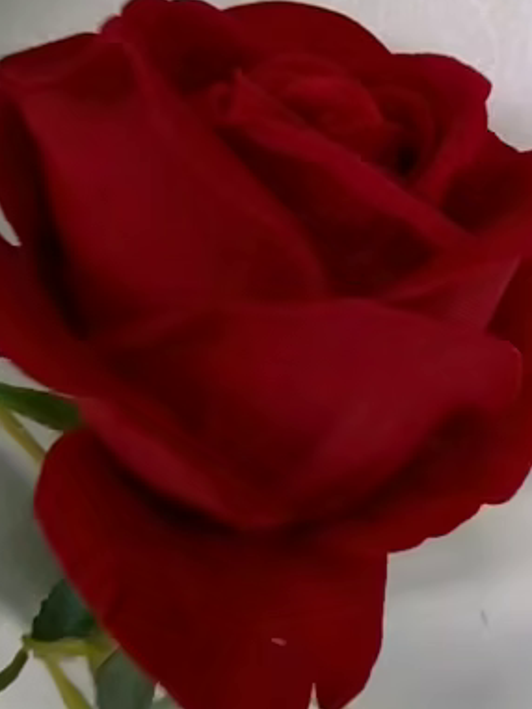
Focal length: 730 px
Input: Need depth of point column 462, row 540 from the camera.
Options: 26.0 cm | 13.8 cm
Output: 13.8 cm
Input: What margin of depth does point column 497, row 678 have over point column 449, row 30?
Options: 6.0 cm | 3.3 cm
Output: 3.3 cm
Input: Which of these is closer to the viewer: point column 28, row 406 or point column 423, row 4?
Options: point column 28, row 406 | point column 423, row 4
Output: point column 423, row 4
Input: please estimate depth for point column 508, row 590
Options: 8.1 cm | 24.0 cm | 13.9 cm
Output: 13.9 cm
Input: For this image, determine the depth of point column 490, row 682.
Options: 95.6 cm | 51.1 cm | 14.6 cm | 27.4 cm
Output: 14.6 cm
